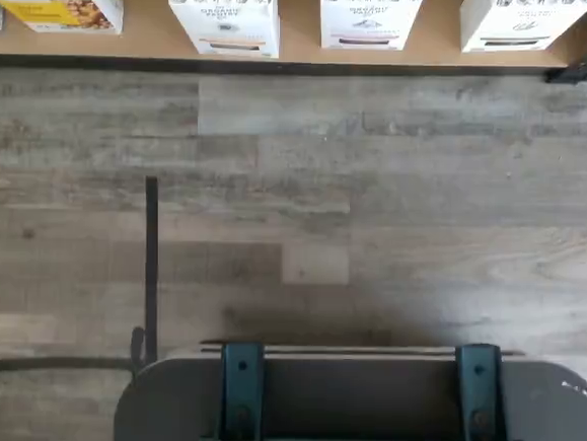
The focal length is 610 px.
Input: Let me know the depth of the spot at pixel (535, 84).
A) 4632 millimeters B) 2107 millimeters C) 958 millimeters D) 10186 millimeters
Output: C
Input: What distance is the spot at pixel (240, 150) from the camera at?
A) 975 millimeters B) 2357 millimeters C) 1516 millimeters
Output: A
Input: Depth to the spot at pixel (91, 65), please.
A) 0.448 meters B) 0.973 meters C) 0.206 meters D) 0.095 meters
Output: B
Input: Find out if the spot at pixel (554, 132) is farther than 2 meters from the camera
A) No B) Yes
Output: A
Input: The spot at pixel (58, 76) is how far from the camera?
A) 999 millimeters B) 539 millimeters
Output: A
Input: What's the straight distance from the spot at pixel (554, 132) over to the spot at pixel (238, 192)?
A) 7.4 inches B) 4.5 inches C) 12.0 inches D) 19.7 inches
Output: D
